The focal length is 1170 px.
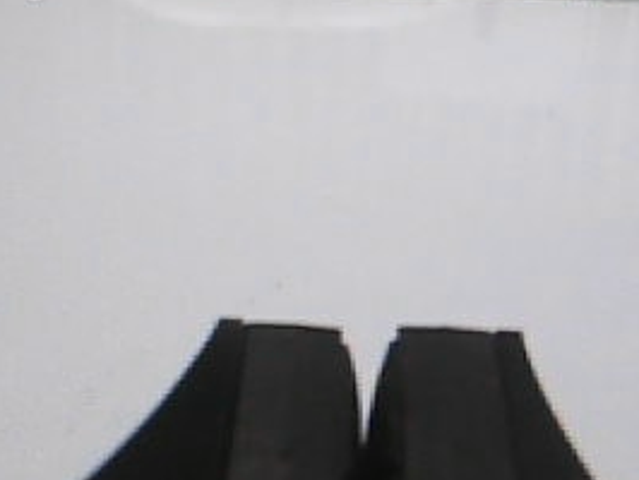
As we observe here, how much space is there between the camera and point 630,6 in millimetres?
864

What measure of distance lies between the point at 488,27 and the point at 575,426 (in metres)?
0.447

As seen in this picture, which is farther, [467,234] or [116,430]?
[467,234]

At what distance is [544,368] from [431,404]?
353 mm

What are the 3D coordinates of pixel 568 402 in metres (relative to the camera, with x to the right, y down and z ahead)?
(0.089, 0.058, 0.426)

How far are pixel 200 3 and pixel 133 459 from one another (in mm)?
766

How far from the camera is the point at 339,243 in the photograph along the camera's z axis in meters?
0.524

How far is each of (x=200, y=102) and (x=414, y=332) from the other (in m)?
0.567

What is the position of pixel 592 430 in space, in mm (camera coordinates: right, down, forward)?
(94, 66, 411)

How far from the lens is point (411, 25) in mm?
805

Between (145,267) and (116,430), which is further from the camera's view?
(145,267)

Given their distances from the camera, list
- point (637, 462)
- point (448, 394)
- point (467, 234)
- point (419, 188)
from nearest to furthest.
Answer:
point (448, 394)
point (637, 462)
point (467, 234)
point (419, 188)

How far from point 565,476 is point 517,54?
0.688 m

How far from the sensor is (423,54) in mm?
750

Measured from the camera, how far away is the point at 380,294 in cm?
48.6

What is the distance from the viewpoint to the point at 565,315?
0.476 metres

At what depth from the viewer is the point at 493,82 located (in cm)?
71.0

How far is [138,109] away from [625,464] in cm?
35.9

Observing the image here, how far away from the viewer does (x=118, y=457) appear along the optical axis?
92mm

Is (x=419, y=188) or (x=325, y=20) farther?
(x=325, y=20)

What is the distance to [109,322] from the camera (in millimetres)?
463

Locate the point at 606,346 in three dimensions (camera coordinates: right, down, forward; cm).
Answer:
(11.1, 4.1, 45.7)

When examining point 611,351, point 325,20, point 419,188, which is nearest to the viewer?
point 611,351
